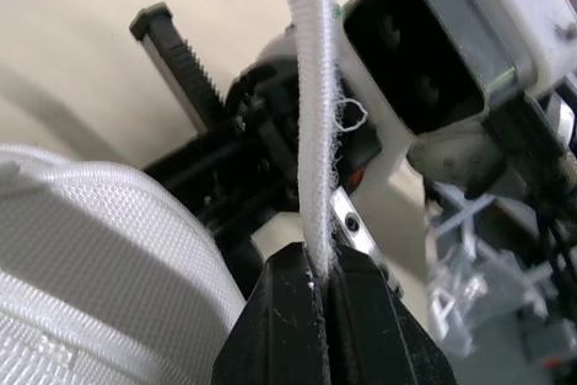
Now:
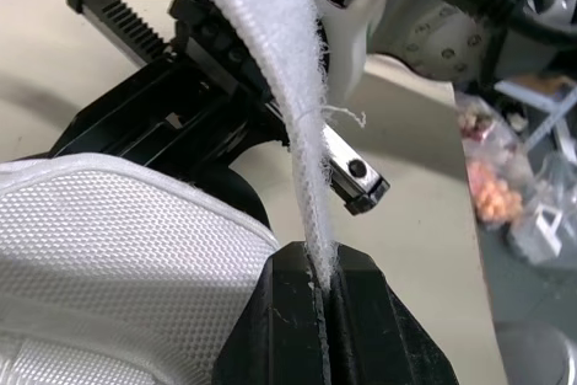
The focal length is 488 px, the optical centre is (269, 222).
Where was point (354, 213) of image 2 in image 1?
hidden
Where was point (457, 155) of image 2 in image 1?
[421, 252]
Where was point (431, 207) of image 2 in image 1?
hidden
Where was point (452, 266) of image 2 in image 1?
hidden
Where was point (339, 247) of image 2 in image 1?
on the gripper
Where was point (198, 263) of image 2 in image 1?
hidden
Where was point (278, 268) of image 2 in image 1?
on the gripper
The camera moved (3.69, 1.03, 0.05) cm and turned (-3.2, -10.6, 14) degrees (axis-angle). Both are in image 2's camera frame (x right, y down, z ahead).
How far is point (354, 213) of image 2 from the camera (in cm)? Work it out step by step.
Same point in image 1: hidden, so can't triangulate
Depth by eye ~ 13.3 cm
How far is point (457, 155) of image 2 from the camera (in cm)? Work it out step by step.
Same point in image 1: (421, 252)
Lens distortion: small
Without the rotation = (421, 252) rotated by (3.2, 10.6, -14) degrees = (526, 174)
Disparity in x = 526 - 457 = 69 px
Pixels from centre = 526 - 269 = 257 px
Depth = (focal length * move right - pixels from centre * move ahead) / disparity = (488 * 3.69 - 257 * 0.05) / 69 = (1800.72 - 12.85) / 69 = 1787.87 / 69 = 25.9 cm
